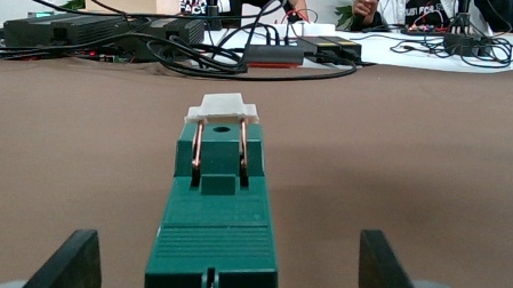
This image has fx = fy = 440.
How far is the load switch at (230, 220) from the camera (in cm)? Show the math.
Physical size ≈ 4.2 cm
Opposite edges: (161, 220), (272, 220)
Size in the image = 272 − 161 = 111 px
Depth = focal length × physical size / size in the image = 440 × 4.2 / 111 = 16.6 cm
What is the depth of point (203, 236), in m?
0.16
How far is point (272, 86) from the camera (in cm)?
53.9
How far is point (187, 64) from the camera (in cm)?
64.2
